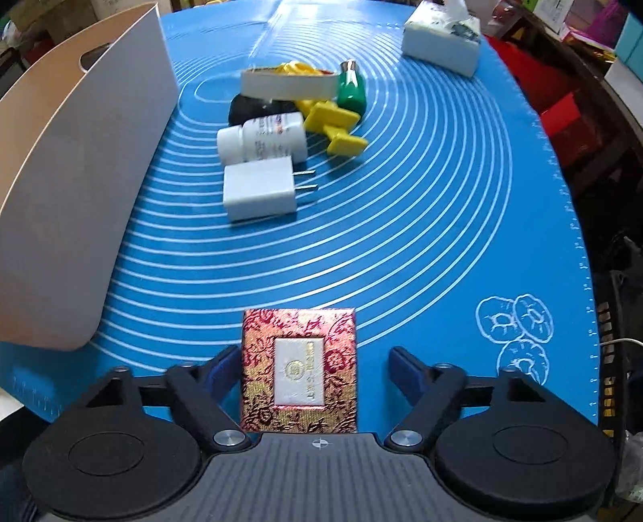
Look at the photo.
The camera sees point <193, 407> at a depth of 2.7 in.
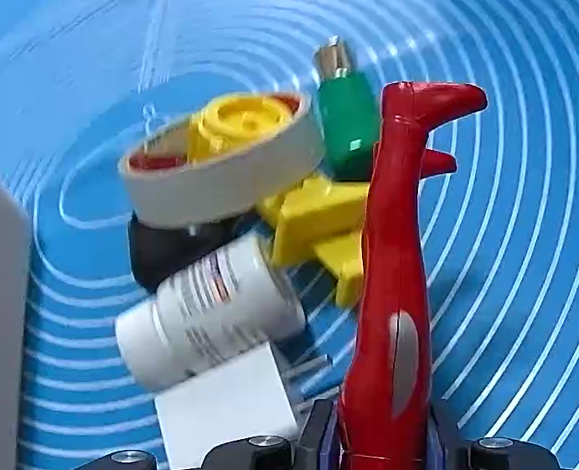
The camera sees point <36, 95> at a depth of 15.3 in.
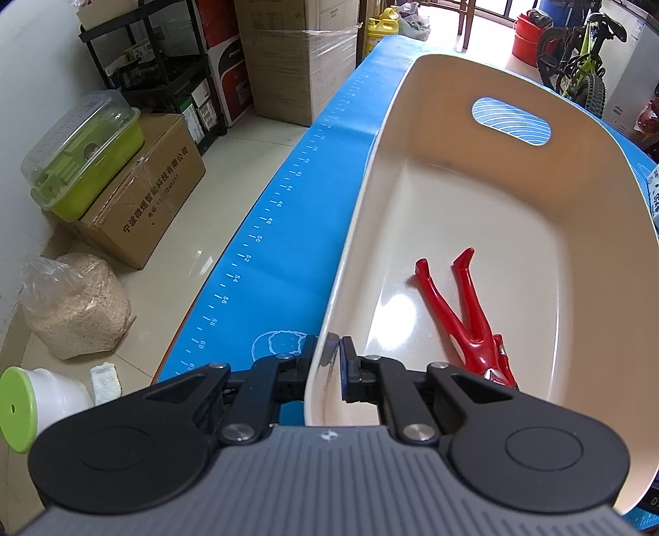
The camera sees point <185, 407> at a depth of 2.4 in.
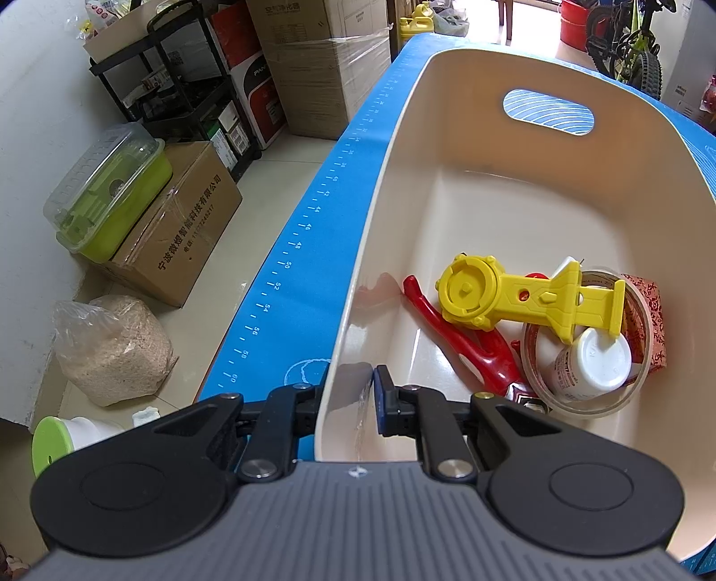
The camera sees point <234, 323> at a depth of 9.0 in.
